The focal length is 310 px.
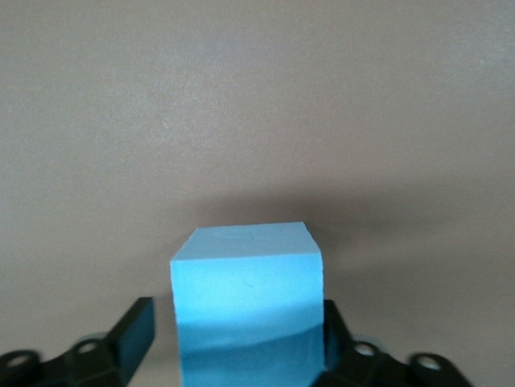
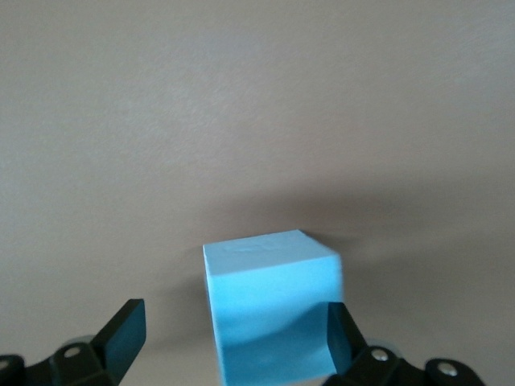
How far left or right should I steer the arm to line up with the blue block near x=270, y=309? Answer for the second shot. right 16 mm
